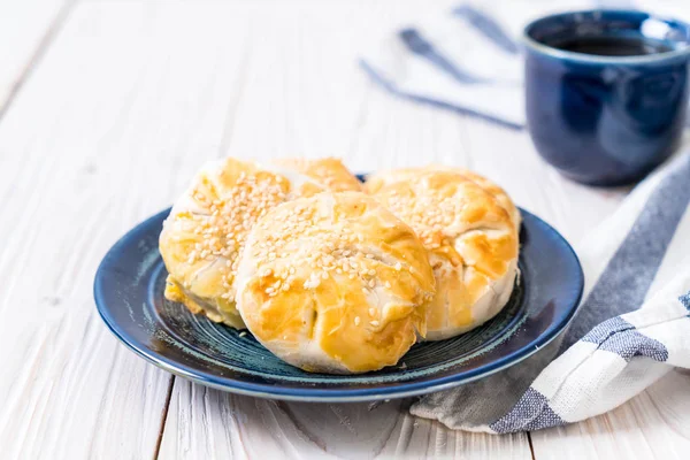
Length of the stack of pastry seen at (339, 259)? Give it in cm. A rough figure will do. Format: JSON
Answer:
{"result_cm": 13}
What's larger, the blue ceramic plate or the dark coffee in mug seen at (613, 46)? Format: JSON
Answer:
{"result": "blue ceramic plate"}
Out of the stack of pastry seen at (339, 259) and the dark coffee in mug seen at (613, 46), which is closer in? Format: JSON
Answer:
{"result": "stack of pastry"}
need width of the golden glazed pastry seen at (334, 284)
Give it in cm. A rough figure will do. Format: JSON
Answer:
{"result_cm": 7}
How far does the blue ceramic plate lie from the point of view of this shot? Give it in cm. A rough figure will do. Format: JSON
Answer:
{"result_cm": 46}
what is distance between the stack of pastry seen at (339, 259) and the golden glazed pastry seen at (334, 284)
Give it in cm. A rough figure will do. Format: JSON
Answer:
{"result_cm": 1}
